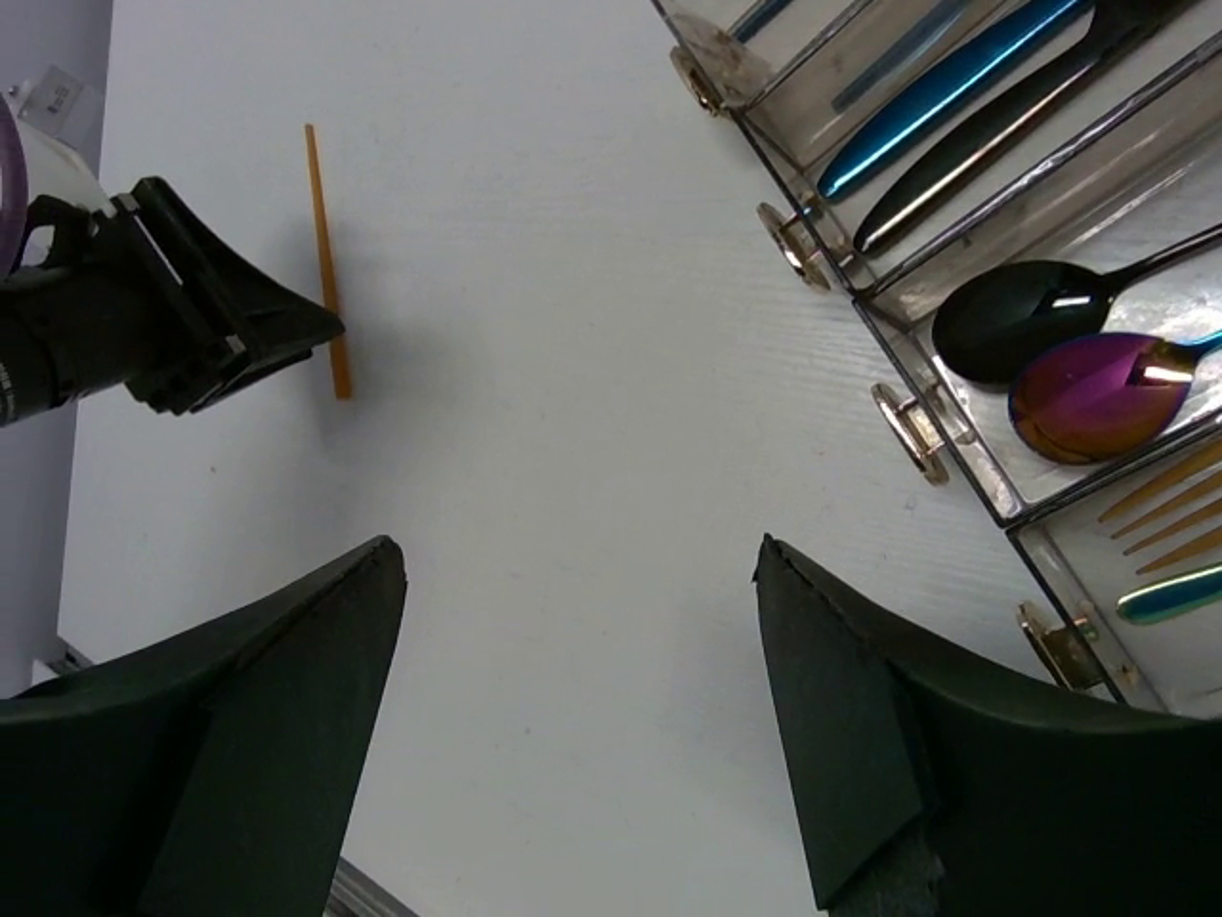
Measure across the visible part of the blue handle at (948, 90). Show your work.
Real size ≈ 1.8 cm
Opposite edges: (932, 69), (962, 107)
Size in pixels = √((962 − 932)² + (107 − 69)²) = 48 px
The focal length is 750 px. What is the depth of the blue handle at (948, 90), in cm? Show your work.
Depth = focal length × real size ÷ size in pixels = 750 × 1.8 ÷ 48 = 28.1 cm
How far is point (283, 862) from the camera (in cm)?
9.4
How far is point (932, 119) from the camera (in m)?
0.270
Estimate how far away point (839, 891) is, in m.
0.096
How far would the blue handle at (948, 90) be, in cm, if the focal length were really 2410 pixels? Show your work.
Depth = focal length × real size ÷ size in pixels = 2410 × 1.8 ÷ 48 = 90.4 cm
